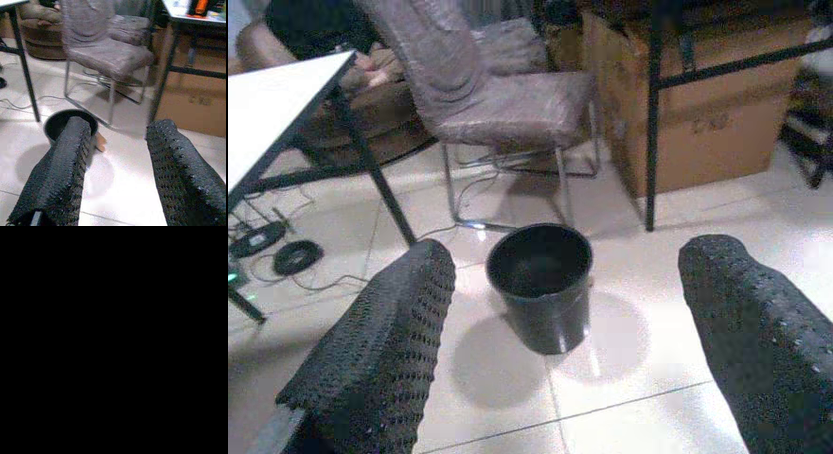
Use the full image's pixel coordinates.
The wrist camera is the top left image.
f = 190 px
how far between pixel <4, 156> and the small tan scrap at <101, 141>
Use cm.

49.9

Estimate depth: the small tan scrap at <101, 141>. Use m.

1.050

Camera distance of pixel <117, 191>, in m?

0.869

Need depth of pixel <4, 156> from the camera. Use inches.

37.3

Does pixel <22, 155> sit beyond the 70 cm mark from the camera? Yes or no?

yes

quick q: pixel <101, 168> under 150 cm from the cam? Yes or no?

yes

